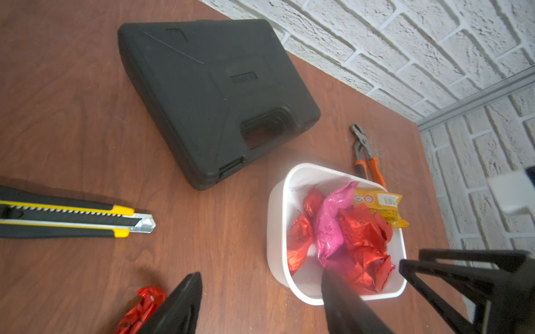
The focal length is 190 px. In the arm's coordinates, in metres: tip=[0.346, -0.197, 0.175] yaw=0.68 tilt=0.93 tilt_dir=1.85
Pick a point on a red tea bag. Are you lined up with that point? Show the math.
Red tea bag: at (299, 237)
Where the gripper would land if lowered vertically: (202, 259)
Offset right in the image ≈ 0.132 m
Offset up in the image ≈ 0.025 m
Image right, in the arm's axes = (cos(yaw), sin(yaw)) = (cos(0.68), sin(0.68)) = (0.778, 0.629)
Image up, in the arm's axes = (-sin(yaw), cos(yaw)) = (-0.629, 0.778)
Move = offset right · image right + offset up · image up = 0.132 · (0.778, 0.629) + 0.025 · (-0.629, 0.778) = (0.087, 0.102) m
New position = tip + move = (0.346, -0.197) + (0.087, 0.102) = (0.433, -0.095) m
Distance to move = √(0.087² + 0.102²) = 0.134 m
Lined up (within 0.02 m)? 0.134 ≥ 0.02, so no
